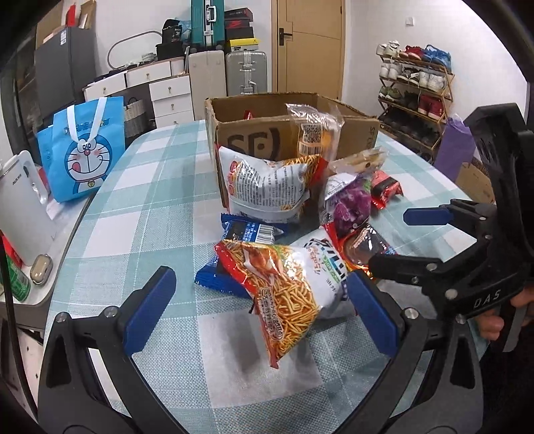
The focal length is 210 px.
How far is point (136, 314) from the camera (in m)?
0.06
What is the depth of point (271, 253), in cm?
14.6
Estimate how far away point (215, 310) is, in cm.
18.5
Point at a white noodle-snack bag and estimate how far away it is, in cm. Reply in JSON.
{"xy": [269, 192], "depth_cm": 20.9}
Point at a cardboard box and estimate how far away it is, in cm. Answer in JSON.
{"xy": [269, 136], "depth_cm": 24.1}
